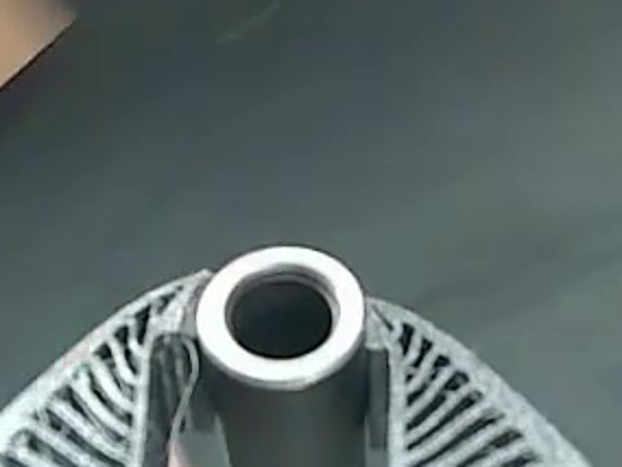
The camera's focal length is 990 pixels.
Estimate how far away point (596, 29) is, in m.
0.30
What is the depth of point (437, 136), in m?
0.29
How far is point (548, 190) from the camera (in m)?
0.27
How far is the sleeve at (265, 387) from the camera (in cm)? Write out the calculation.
True size: about 2.0 cm
Opposite edges: (202, 390), (368, 384)
Size in pixels = sqrt((368 - 202)^2 + (390 - 384)^2) = 166 px
Depth = focal length * true size / size in pixels = 990 * 2.0 / 166 = 11.9 cm
